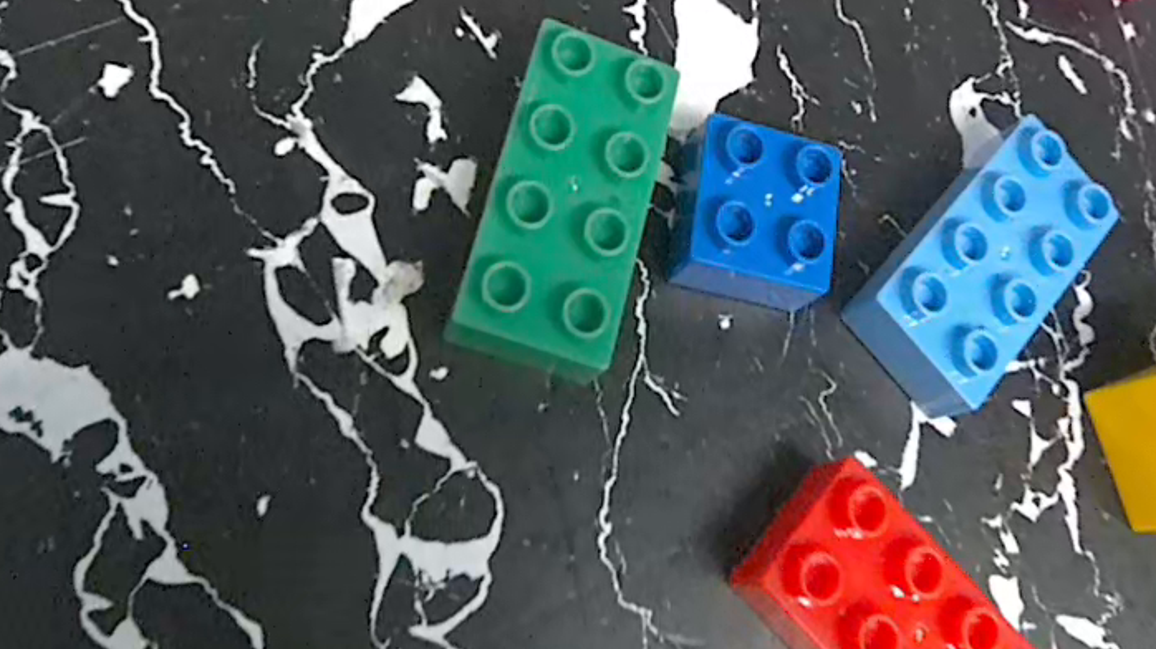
The estimate for the length of the green brick located at (535, 307) is 0.065 meters.
The green brick located at (535, 307) sits 0.212 meters from the camera.
A grasp on the green brick located at (535, 307) requires a jaw opening of about 0.031 meters.
